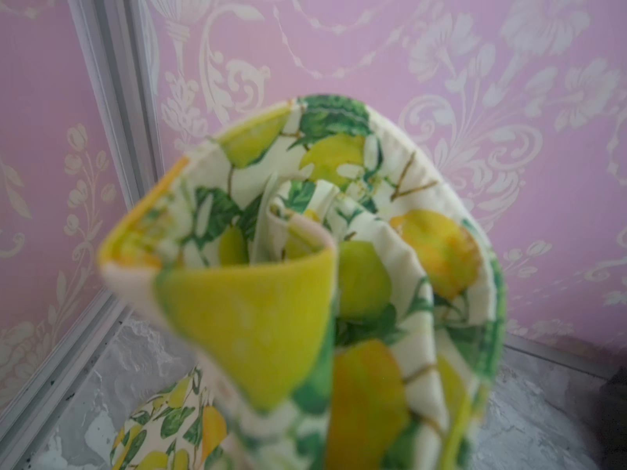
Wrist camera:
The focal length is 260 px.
Out of the spot at pixel (174, 74) and the spot at pixel (484, 51), the one further from the camera is the spot at pixel (174, 74).
The segment joining the spot at pixel (484, 51) and the spot at pixel (144, 148) has a length of 33 cm.
The spot at pixel (144, 148) lies at roughly 28 cm from the camera.
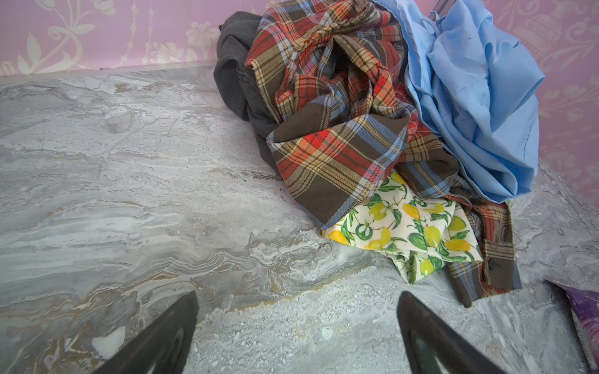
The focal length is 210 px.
Out of the spot at pixel (412, 219) and the spot at pixel (158, 268), the one further from the camera is the spot at pixel (412, 219).
The segment joining the spot at pixel (412, 219) and the spot at pixel (58, 317) has a length of 32 cm.
The spot at pixel (337, 232) lies at roughly 22 cm from the camera.
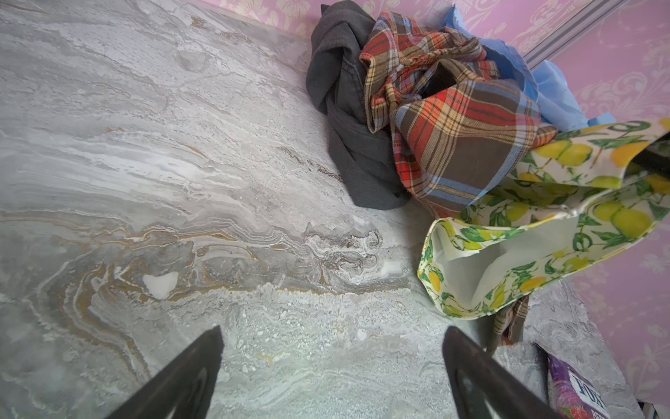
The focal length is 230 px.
Out of the spot at pixel (118, 133) and the spot at pixel (339, 105), the one further from the camera is the spot at pixel (339, 105).
The segment joining the spot at pixel (118, 133) and the spot at pixel (56, 18) has a length of 12 cm.
The spot at pixel (56, 18) lies at roughly 21 cm from the camera.
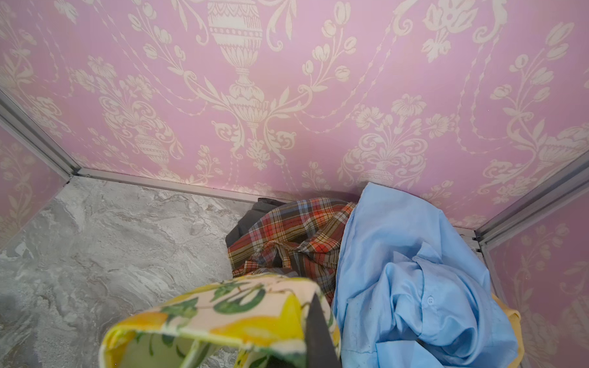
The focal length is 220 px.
Out of the spot at pixel (505, 34) and the spot at pixel (512, 348), the one further from the camera is the spot at pixel (512, 348).
The segment joining the spot at pixel (505, 34) and the spot at pixel (204, 136) has a length of 53 cm.
The spot at pixel (456, 106) lies at roughly 34 cm from the camera.
